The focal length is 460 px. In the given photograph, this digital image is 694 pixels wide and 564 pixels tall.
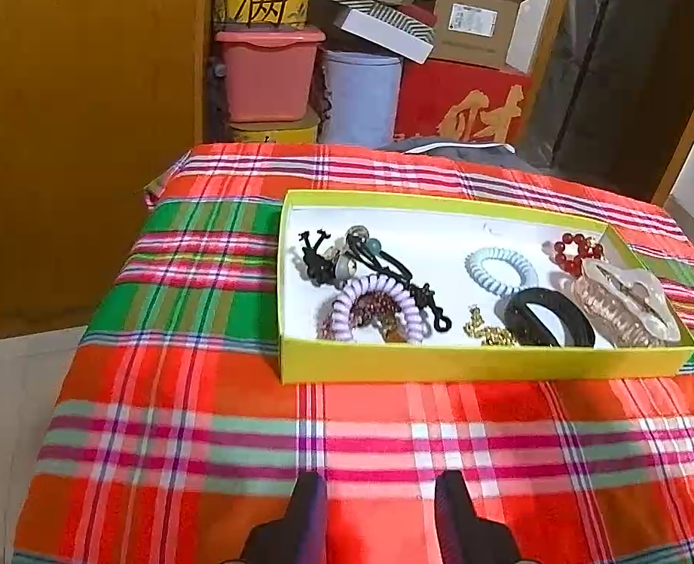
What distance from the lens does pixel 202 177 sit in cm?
40.3

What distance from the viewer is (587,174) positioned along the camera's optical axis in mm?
1928

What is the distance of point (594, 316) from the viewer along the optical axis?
0.298 metres

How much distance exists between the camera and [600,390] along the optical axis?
25.4 centimetres

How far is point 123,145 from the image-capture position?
67.9cm

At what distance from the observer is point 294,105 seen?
96.7 cm

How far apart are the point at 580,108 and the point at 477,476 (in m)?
1.956

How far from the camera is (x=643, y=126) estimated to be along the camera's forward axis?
1693 mm

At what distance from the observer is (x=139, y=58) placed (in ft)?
1.958

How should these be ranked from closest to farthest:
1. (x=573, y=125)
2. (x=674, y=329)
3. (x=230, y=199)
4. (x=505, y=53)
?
(x=674, y=329) → (x=230, y=199) → (x=505, y=53) → (x=573, y=125)

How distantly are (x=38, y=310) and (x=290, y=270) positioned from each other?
0.807 m

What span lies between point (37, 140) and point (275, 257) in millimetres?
592

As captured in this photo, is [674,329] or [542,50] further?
[542,50]

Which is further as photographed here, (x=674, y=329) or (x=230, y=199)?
(x=230, y=199)

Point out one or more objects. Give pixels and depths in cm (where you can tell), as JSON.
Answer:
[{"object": "black band", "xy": [548, 319]}, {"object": "yellow-rimmed white tray", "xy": [488, 362], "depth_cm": 23.7}, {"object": "wooden wardrobe", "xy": [13, 100]}, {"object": "light blue coil tie", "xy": [501, 270]}, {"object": "plaid-covered table", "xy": [390, 439], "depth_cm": 21.6}, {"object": "purple coil hair tie", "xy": [371, 301]}]

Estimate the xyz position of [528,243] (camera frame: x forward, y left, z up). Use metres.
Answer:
(0.367, -0.150, 0.035)

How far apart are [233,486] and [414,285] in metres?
0.158

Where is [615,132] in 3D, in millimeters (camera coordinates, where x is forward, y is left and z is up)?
(1792, -1189, 738)
